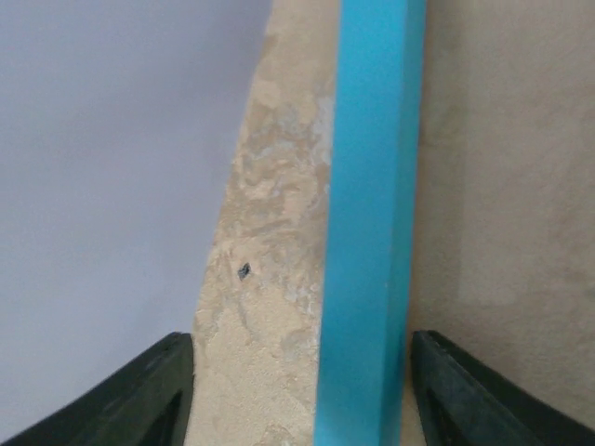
The depth gap between pixel (457, 407) and the farther pixel (213, 390) is 9.5 centimeters.
Between pixel (118, 297) and pixel (408, 132), the one lying at greater depth is pixel (118, 297).
From the lens, pixel (377, 18) is about 9.3 centimeters away.
The straight-line distance between pixel (377, 18) and pixel (263, 347) is 12.0 centimeters.
